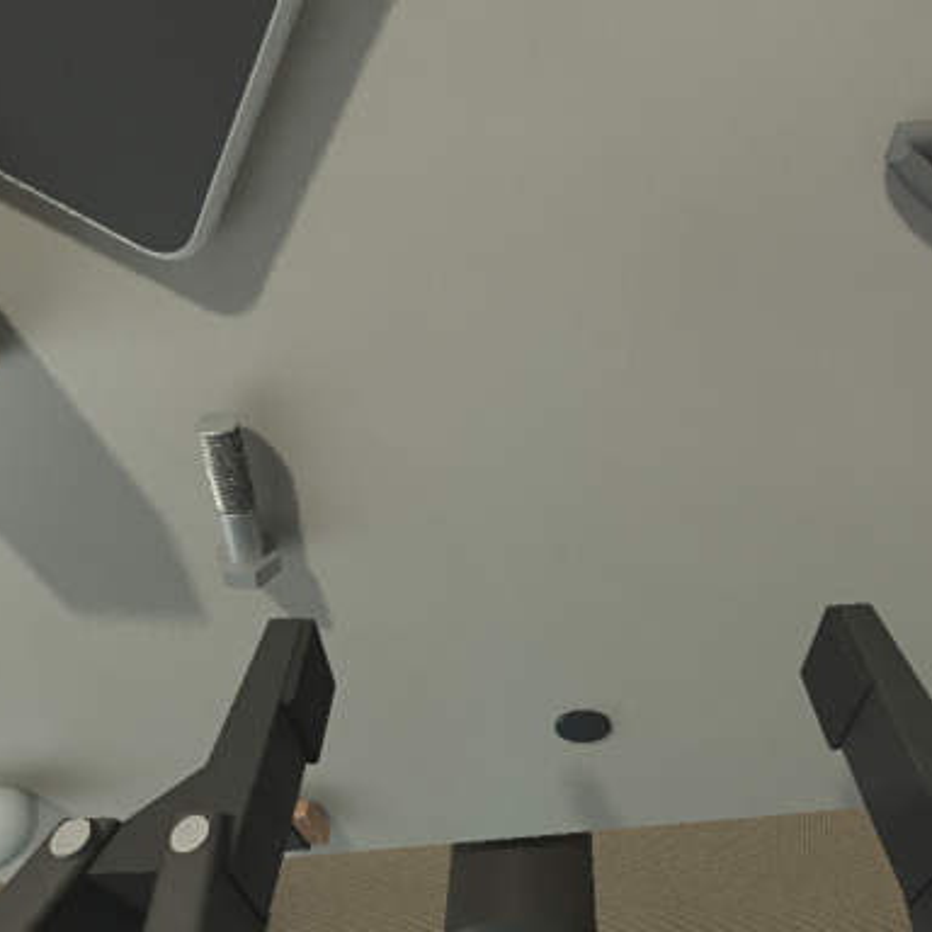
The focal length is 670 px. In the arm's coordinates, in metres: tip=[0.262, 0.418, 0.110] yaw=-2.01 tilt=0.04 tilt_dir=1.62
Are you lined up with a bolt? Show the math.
Bolt: pixel (236, 506)
Where the gripper would land: (560, 430)
Gap right in the image ≈ -0.084 m
Gap up in the image ≈ -0.015 m
Image right, in the arm's axes = (cos(yaw), sin(yaw)) = (cos(-2.01), sin(-2.01)) = (-0.425, -0.905)
Image up, in the arm's axes = (-sin(yaw), cos(yaw)) = (0.905, -0.425)
Move = gap right × image right + gap up × image up = -0.084 × (-0.425, -0.905) + (-0.015) × (0.905, -0.425) = (0.022, 0.082) m
Target = tip + move = (0.262, 0.418) + (0.022, 0.082) = (0.284, 0.500) m
Distance to move = √(0.022² + 0.082²) = 0.085 m
Lined up (within 0.02 m)? 0.085 ≥ 0.02, so no
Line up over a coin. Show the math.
Coin: pixel (583, 726)
Where the gripper would land: (560, 430)
Gap right in the image ≈ 0.012 m
Gap up in the image ≈ -0.141 m
Image right, in the arm's axes = (cos(yaw), sin(yaw)) = (cos(-2.01), sin(-2.01)) = (-0.425, -0.905)
Image up, in the arm's axes = (-sin(yaw), cos(yaw)) = (0.905, -0.425)
Move = gap right × image right + gap up × image up = 0.012 × (-0.425, -0.905) + (-0.141) × (0.905, -0.425) = (-0.133, 0.049) m
Target = tip + move = (0.262, 0.418) + (-0.133, 0.049) = (0.129, 0.467) m
Distance to move = √((-0.133)² + 0.049²) = 0.142 m
Already lined up (within 0.02 m)? 0.142 ≥ 0.02, so no
